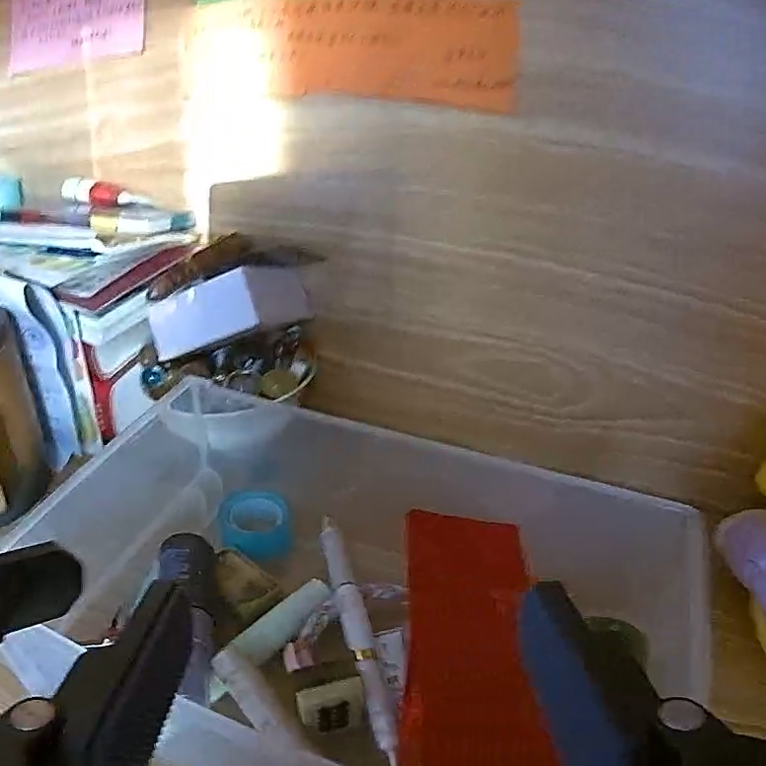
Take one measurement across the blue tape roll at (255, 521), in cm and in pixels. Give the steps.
Actual size ≈ 3.8 cm
Opposite edges: (217, 527), (292, 527)
Size in pixels = 292 - 217 = 75 px
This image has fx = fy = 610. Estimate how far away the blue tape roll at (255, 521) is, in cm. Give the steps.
Distance from the camera = focal length · actual size / size in pixels = 610 · 3.8 / 75 = 30.9 cm
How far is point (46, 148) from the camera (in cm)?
39.7
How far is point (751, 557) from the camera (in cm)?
21.8
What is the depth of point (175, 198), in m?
0.381
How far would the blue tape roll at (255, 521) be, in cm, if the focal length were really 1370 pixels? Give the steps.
Distance from the camera = focal length · actual size / size in pixels = 1370 · 3.8 / 75 = 69.4 cm
